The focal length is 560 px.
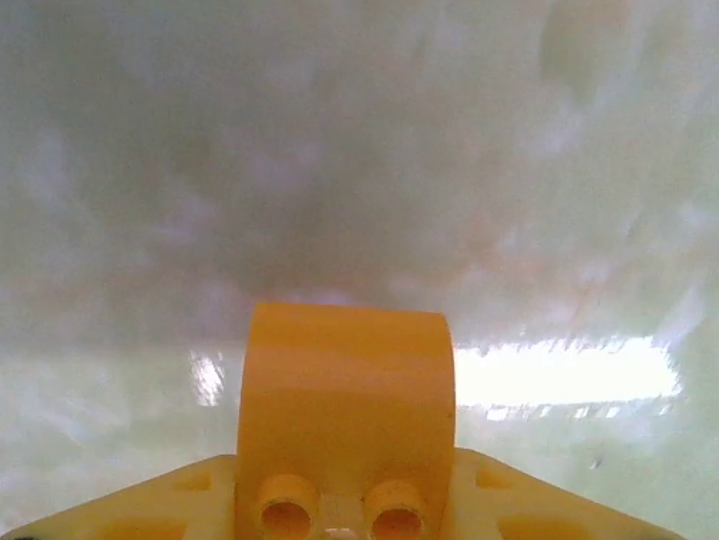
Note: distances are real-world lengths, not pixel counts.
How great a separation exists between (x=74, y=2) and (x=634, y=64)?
11.3 centimetres

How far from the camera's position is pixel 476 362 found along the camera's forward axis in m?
0.131

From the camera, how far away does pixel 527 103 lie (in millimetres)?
116

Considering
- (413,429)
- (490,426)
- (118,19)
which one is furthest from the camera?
(490,426)

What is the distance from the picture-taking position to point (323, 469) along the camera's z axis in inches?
3.26

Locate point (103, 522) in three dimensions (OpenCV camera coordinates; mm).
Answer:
(-32, 31, 67)

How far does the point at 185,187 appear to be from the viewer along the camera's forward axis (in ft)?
0.385

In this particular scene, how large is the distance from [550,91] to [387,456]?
0.080 m

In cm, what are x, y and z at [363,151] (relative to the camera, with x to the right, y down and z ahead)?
(0.1, -2.5, 11.7)

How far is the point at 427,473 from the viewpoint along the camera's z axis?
0.273 ft

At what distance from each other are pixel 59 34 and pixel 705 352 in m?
0.157

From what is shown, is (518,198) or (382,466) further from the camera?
(518,198)

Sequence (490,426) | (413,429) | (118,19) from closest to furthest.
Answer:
(413,429) → (118,19) → (490,426)

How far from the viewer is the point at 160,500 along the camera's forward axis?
72mm

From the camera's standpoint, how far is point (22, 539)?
6.2cm

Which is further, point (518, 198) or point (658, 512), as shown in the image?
point (658, 512)

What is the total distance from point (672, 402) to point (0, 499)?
167 mm

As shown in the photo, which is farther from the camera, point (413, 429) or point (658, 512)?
point (658, 512)

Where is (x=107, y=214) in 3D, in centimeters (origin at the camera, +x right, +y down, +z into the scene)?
(-5.5, -1.2, 11.8)

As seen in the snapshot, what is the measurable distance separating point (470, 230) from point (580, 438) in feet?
0.194

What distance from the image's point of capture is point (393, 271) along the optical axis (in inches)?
4.89

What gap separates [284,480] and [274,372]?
0.016m

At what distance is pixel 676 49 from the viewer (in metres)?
0.115
